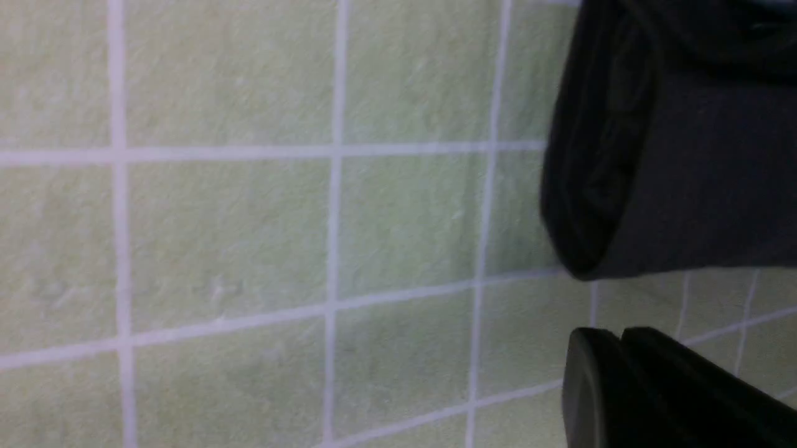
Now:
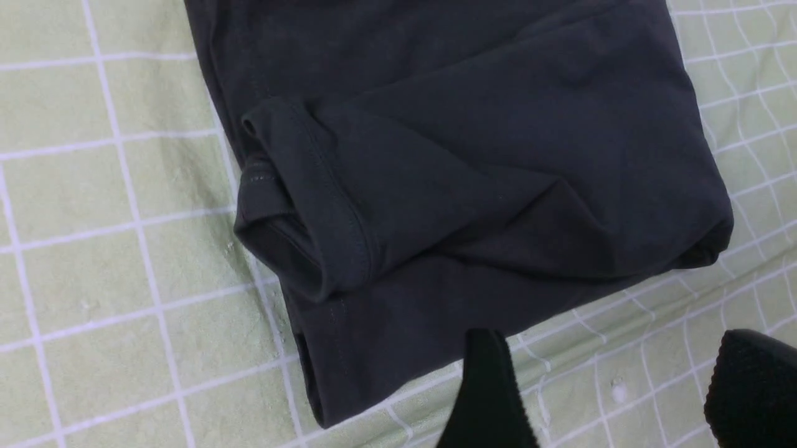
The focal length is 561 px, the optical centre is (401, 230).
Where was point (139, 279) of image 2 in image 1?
[316, 252]
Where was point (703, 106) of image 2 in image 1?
out of view
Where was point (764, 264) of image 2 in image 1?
out of view
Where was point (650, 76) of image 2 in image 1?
out of view
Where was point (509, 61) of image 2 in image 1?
out of view
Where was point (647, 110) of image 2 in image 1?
out of view
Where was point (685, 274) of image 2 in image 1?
out of view
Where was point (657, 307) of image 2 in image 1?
out of view
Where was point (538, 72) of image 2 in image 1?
out of view
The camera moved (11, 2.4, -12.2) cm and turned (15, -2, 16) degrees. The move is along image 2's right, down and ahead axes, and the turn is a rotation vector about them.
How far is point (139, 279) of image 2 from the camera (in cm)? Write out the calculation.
Same point in image 1: (316, 252)
Lens distortion: small
Without the rotation = (316, 252) rotated by (-15, 2, -16) degrees = (363, 423)
Disparity in x = 363 - 139 = 224 px
Pixels from centre = 363 - 401 = -38 px
Depth = (focal length · move right - pixels from centre · move ahead) / disparity = (561 · 11 - (-38) · (-12.2)) / 224 = (6171 - 463.6) / 224 = 5707.4 / 224 = 25.5 cm
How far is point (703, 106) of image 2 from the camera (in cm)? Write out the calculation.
Same point in image 1: out of view, so can't triangulate
Estimated depth ≈ 47.5 cm
